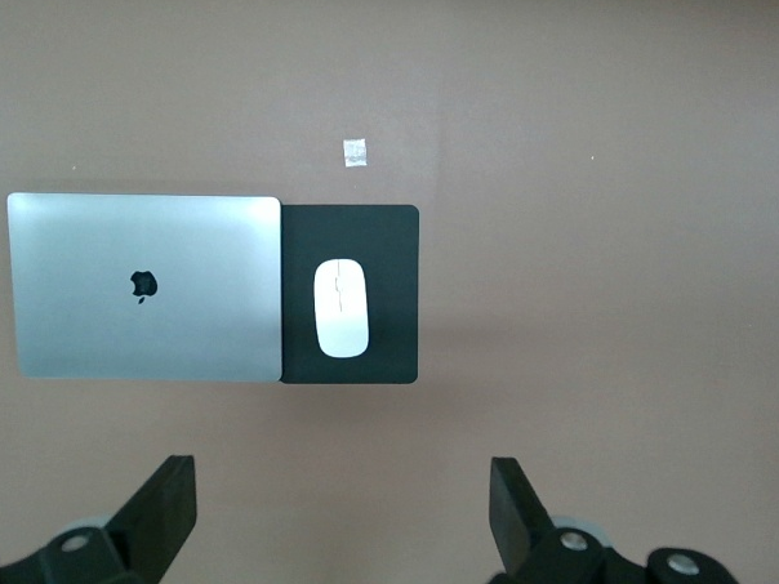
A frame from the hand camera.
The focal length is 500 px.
Operator: With respect to the gripper, is the white mouse at [341, 312] located on the left or on the right?
1: right
2: left
Robot: 2
Operator: how far is the small white scrap at [352, 146] off the gripper line vertically in the hand cam
1: up 17.5 cm
2: down 17.5 cm
Robot: 1
Operator: Can you tell how far the white mouse at [341, 312] is from the camera?
1: 31.2 cm
2: 9.5 cm
3: 56.6 cm
4: 17.2 cm
Robot: 3
Operator: how far forward along the tool axis is the small white scrap at [352, 146] relative to the finger tips
1: 24.1 cm
2: 14.5 cm
3: 40.1 cm
Robot: 3
